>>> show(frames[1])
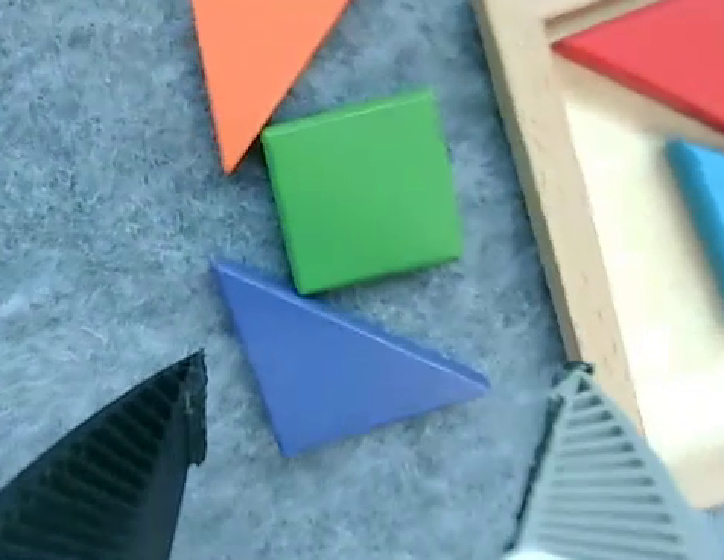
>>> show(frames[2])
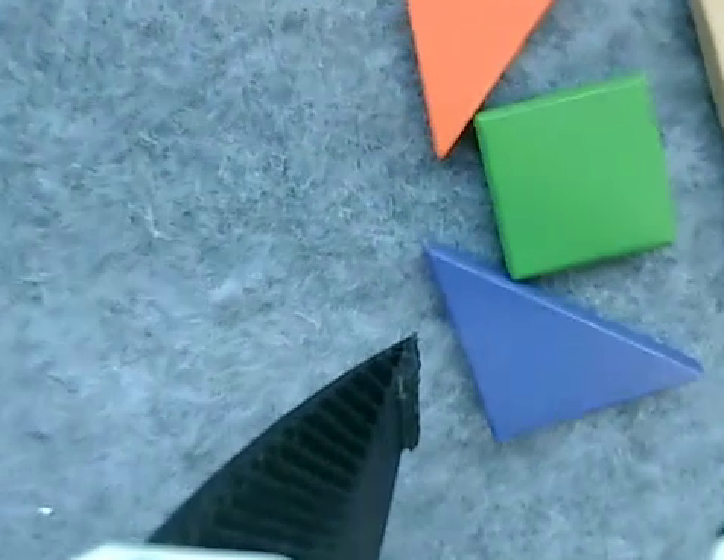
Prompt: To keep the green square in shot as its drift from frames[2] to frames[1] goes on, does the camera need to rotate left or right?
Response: left

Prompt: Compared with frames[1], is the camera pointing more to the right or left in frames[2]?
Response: left

